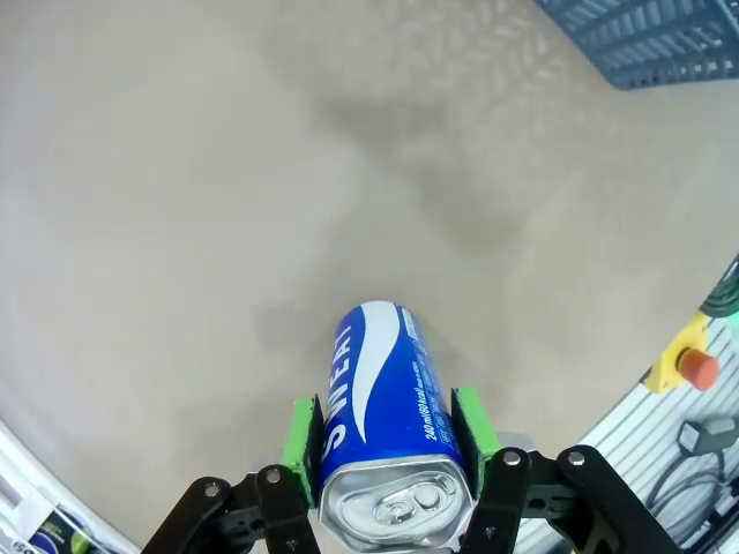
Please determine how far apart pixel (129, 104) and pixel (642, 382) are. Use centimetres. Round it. 54 centimetres.
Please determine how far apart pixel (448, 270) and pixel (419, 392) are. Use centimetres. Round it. 12 centimetres.
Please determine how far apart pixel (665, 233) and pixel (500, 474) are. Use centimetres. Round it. 24 centimetres.
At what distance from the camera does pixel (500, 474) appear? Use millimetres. 95 millimetres.
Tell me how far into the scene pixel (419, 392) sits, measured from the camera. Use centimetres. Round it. 14 centimetres.
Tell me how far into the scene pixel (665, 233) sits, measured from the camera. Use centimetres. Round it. 24 centimetres.
